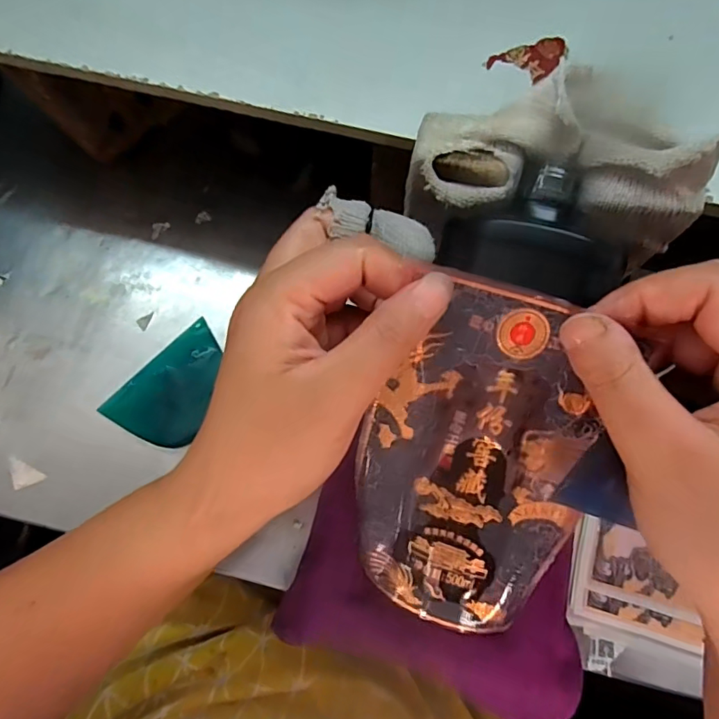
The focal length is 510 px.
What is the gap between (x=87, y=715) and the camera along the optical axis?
344 mm

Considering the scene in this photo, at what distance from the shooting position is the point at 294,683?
33.8cm

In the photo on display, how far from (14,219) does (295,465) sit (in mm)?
331

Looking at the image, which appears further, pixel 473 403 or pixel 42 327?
pixel 42 327

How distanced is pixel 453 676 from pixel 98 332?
0.301 meters

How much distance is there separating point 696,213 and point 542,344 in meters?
0.092

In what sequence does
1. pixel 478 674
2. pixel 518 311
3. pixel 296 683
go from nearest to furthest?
pixel 518 311 → pixel 478 674 → pixel 296 683

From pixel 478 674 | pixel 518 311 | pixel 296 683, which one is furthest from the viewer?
pixel 296 683

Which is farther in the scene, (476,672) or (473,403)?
(476,672)

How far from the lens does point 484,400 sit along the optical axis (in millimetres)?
201

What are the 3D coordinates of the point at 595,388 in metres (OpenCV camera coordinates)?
(0.083, 0.010, 0.179)

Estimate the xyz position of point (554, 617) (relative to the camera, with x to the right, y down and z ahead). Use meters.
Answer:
(0.102, 0.136, 0.271)

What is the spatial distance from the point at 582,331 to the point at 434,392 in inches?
2.38

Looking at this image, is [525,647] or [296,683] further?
[296,683]

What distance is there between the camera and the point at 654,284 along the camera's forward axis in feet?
0.581

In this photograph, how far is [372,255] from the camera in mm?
192

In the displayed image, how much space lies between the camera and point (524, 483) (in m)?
0.207

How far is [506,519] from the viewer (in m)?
0.208

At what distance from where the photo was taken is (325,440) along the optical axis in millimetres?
187

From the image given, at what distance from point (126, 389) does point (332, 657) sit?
0.745 ft

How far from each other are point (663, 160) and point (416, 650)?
25.2 cm

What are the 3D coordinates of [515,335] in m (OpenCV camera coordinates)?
(0.060, -0.009, 0.196)

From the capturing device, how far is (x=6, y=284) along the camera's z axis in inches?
14.01
